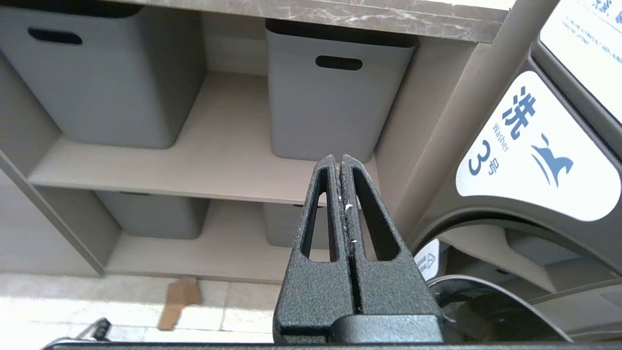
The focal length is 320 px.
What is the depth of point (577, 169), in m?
0.227
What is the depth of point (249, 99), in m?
0.867
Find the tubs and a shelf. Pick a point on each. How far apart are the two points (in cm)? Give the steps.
Tubs: pixel (335, 97), depth ≈ 58.6 cm
Shelf: pixel (194, 160), depth ≈ 70.7 cm
Gap across the image ≈ 32.7 cm
Depth gap = 70.7 − 58.6 = 12.1 cm
Straight-line distance = √(gap across the image² + depth gap²) = √(32.7² + 12.1²) = 34.9 cm
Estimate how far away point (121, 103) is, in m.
0.600
